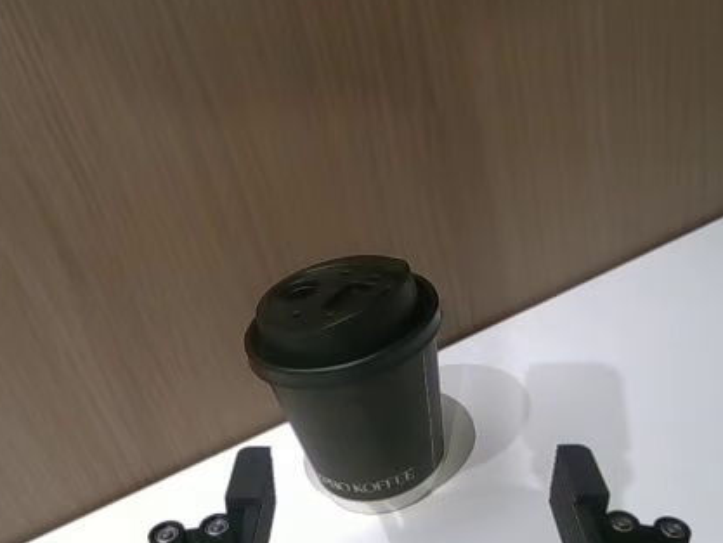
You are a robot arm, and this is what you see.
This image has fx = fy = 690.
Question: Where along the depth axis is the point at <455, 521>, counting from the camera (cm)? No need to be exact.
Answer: 30 cm

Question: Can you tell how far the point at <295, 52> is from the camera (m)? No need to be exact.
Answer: 0.35 m

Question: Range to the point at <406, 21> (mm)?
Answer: 365 mm

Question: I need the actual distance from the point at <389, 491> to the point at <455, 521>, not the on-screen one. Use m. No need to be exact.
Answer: 0.03 m

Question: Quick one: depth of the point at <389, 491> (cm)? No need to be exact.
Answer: 31 cm

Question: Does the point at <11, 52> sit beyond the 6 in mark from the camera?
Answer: yes

